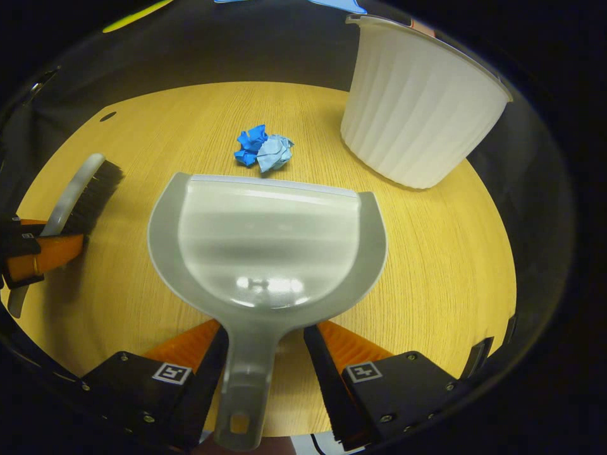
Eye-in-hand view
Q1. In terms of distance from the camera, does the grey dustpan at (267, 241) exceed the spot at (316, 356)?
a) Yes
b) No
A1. a

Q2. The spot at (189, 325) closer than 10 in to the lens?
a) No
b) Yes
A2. b

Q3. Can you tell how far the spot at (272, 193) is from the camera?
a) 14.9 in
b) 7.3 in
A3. b

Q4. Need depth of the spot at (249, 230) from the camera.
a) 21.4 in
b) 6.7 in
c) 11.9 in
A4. b

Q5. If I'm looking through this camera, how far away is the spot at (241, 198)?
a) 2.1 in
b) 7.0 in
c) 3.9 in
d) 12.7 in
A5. b

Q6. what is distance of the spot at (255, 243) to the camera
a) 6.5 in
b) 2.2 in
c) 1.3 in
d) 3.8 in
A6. a

